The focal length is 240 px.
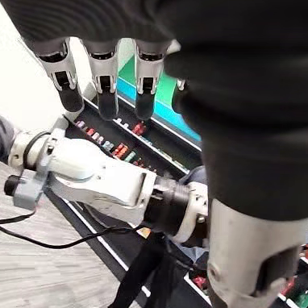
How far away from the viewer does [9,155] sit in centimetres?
28.3

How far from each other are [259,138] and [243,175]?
22mm

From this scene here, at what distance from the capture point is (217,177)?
10.8cm

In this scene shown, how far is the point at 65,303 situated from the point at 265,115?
1.859 m

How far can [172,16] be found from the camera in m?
0.063

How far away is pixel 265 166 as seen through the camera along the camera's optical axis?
0.299 ft

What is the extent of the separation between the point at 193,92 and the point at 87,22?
0.041 m

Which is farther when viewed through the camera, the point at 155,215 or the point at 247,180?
the point at 155,215

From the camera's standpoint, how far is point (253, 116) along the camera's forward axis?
78 millimetres

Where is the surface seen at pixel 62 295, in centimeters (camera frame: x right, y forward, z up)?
(-62.5, 155.5, -96.8)

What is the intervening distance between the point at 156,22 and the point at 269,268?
0.416 ft

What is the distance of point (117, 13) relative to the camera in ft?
0.252

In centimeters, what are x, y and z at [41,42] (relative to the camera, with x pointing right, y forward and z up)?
(-4.3, 9.3, 4.2)

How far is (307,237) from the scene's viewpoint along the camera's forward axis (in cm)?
26.0

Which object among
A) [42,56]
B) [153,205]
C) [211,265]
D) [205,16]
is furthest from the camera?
[153,205]

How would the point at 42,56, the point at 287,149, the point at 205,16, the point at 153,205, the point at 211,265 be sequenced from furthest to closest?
1. the point at 153,205
2. the point at 211,265
3. the point at 42,56
4. the point at 287,149
5. the point at 205,16

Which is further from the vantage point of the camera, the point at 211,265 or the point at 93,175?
the point at 93,175

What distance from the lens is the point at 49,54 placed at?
0.107 metres

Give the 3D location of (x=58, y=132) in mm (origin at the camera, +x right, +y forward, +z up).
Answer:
(-119, 297, 27)

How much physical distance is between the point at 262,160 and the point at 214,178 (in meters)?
0.026

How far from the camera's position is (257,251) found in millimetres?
123

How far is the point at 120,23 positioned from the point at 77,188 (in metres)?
0.226

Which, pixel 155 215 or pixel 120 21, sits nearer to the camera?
pixel 120 21
